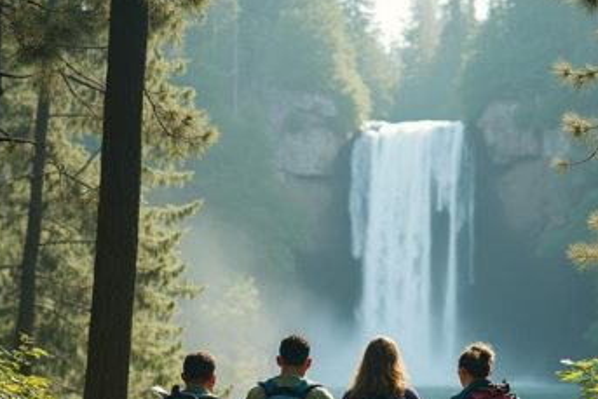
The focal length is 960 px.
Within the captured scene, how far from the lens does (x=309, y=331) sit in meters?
51.3

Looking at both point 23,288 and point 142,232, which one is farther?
point 142,232

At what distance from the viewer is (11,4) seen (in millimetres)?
9323

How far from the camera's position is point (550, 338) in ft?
154

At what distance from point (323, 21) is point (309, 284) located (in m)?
18.4

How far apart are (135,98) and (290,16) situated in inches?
2143

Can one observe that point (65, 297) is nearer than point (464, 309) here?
Yes

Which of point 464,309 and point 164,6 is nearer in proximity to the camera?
point 164,6

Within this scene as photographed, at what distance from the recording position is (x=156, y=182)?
17.7 m

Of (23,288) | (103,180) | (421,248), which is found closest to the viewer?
(103,180)

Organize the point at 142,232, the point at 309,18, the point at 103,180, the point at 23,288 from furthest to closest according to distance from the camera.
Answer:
the point at 309,18 > the point at 142,232 > the point at 23,288 > the point at 103,180

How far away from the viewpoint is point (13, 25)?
28.9 feet

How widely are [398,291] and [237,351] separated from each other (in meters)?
13.9

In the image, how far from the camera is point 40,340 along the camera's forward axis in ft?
55.4

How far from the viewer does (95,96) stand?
17366 millimetres

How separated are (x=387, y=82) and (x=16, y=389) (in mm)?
73542

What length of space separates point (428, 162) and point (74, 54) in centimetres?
3389

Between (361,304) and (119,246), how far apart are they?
39.5 m

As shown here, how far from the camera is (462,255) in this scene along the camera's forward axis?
46.3 metres

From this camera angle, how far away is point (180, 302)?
126 feet

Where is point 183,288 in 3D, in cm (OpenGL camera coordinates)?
(-227, -176, -1934)

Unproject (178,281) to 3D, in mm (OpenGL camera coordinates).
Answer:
(-2461, -1681, -20021)

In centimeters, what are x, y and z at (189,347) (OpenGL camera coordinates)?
(-406, -550, -3621)
